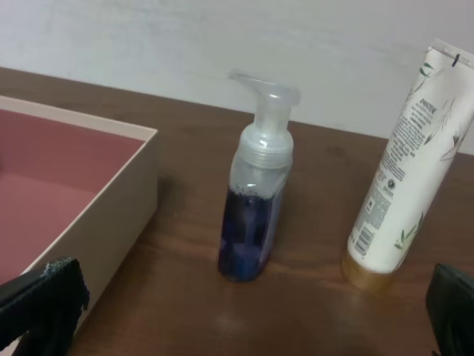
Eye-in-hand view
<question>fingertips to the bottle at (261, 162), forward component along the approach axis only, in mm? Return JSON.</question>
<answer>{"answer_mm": 163}</answer>
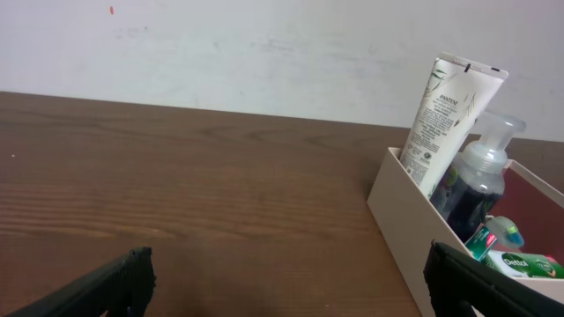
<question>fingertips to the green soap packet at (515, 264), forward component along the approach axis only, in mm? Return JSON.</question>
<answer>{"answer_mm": 154}</answer>
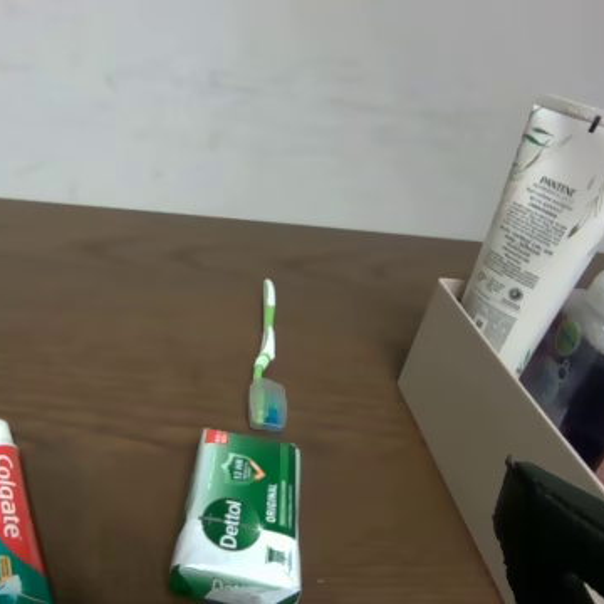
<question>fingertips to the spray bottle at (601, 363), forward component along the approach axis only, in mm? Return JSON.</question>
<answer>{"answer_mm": 183}</answer>
